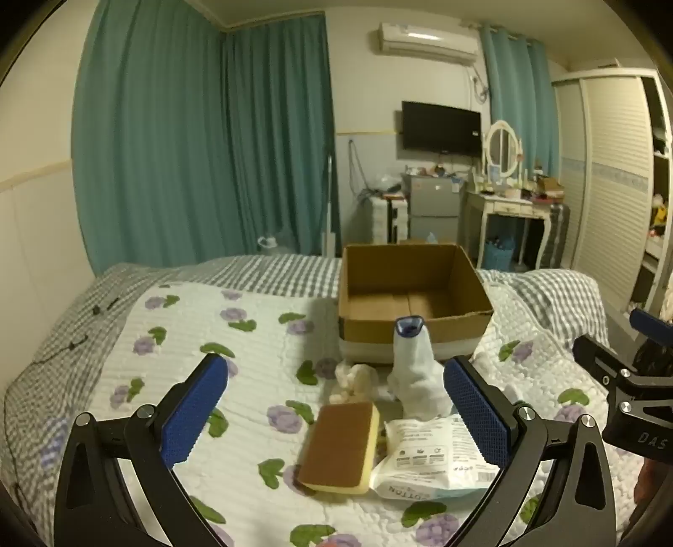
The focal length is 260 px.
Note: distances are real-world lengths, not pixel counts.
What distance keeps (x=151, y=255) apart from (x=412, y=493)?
1.410 metres

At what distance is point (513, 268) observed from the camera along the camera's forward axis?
2.004 metres

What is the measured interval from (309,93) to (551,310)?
224.4 centimetres

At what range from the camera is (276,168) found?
2.048 metres

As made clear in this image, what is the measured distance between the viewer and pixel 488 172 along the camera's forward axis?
1.772m

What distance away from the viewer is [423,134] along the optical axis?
176.4 centimetres

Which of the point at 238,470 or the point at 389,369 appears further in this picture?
the point at 389,369

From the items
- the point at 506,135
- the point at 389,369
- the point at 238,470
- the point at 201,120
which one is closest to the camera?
the point at 238,470

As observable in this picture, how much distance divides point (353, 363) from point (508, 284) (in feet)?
1.253

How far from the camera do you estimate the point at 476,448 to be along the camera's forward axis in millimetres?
204

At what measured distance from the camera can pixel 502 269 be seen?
183.5 centimetres

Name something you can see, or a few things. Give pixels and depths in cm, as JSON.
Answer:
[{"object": "blue cuff", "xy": [409, 327], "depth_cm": 27.5}, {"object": "brown-topped yellow sponge", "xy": [339, 448], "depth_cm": 22.8}, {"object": "open brown cardboard box", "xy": [375, 331], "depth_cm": 32.4}]

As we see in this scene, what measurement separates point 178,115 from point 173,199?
564mm

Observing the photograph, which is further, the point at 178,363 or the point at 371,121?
the point at 371,121

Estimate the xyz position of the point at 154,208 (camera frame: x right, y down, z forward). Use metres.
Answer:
(-0.943, -0.388, 1.086)

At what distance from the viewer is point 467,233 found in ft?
6.714

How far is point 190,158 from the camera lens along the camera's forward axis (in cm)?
136.8

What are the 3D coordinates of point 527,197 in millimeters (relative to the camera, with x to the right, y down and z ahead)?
(1594, -698, 1612)
